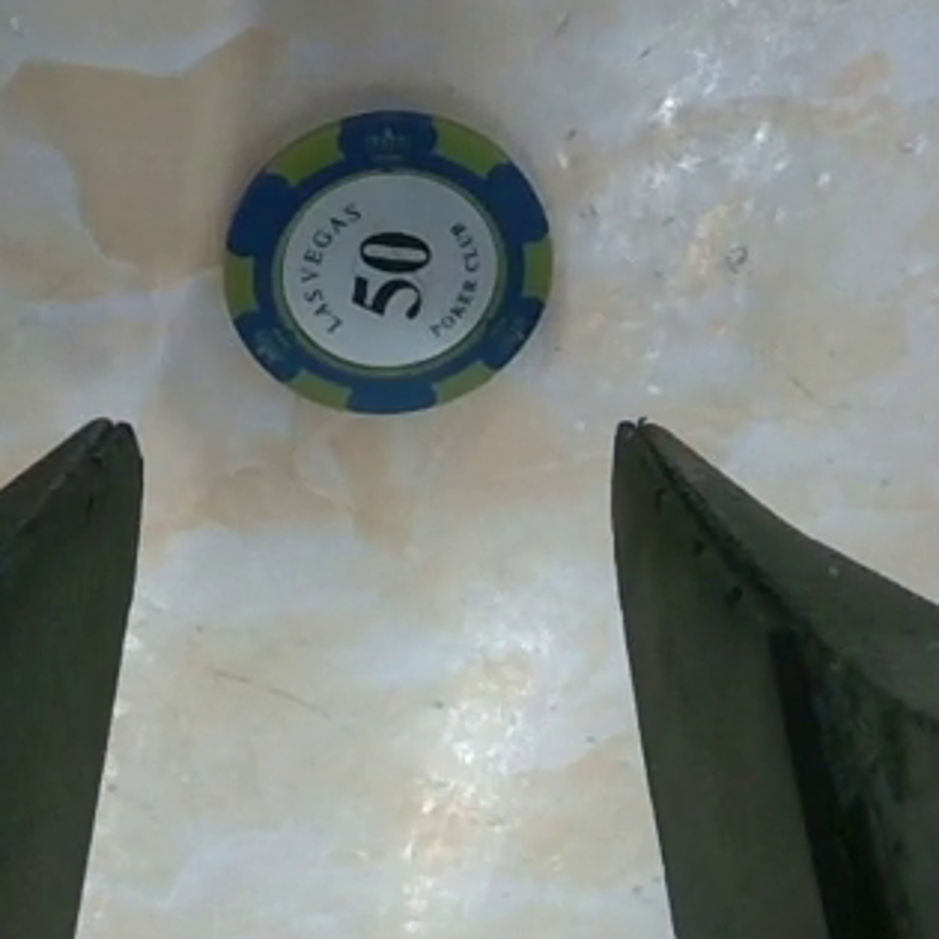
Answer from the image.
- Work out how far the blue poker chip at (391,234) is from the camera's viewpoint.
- 15.4 cm
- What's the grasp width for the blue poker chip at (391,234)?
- 4.0 cm
